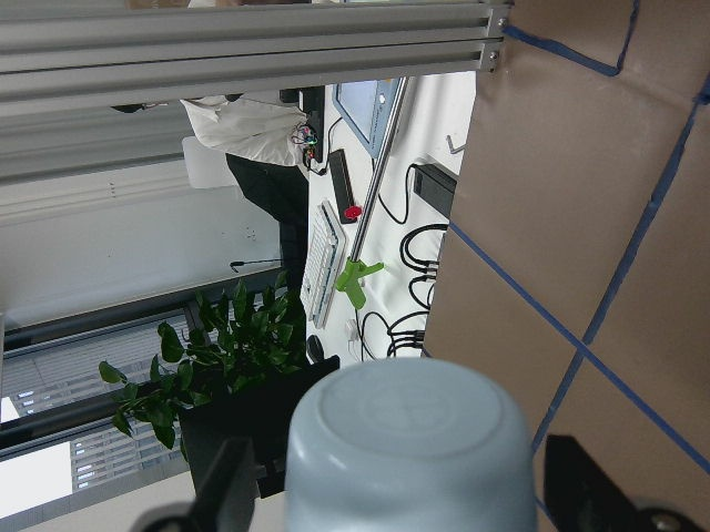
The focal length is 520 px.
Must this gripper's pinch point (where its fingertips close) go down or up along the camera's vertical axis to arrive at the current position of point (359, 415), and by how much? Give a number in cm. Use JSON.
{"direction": "up", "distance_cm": 2.0}

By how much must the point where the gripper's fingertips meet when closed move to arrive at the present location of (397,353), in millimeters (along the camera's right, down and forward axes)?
(70, 120, 890)

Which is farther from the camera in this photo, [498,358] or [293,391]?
[293,391]

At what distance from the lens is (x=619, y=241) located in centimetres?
44.6

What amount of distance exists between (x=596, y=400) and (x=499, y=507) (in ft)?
1.476

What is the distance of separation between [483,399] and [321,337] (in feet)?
4.763

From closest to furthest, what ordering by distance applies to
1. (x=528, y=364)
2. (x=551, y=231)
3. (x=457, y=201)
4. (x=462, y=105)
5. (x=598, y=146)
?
(x=598, y=146) → (x=551, y=231) → (x=528, y=364) → (x=457, y=201) → (x=462, y=105)

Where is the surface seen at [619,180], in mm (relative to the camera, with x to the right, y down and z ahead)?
(220, -72, 432)

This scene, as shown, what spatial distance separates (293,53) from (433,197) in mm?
398

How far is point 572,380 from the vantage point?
1.754ft

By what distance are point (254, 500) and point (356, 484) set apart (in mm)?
40

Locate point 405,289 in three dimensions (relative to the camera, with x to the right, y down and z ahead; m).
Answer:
(0.092, 0.046, 0.990)

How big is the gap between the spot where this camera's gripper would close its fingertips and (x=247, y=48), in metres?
0.350

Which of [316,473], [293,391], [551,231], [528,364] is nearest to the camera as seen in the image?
[316,473]

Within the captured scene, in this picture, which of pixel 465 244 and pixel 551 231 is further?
pixel 465 244

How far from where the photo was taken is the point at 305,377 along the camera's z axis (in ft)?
3.279

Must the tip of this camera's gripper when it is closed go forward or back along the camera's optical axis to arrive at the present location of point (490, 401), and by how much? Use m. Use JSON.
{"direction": "back", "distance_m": 0.032}

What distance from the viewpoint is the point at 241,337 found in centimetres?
295.9

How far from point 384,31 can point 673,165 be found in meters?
0.257

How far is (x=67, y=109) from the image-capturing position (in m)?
0.375

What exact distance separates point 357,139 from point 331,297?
537 millimetres

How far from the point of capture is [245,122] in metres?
1.496

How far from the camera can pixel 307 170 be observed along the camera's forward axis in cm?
132.4

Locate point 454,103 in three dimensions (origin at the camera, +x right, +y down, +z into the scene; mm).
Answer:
(136, -228, 725)

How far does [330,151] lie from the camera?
1174 millimetres

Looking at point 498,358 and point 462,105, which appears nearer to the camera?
point 498,358

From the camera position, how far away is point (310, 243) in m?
1.396
